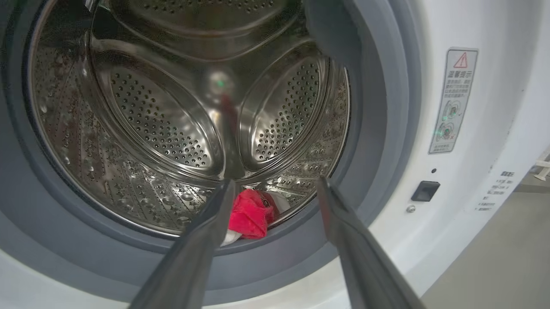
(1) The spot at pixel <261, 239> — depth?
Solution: 0.255 meters
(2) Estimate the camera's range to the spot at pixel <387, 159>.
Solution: 0.165 meters
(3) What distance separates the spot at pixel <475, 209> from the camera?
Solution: 0.192 meters
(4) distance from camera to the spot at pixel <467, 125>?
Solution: 0.163 meters
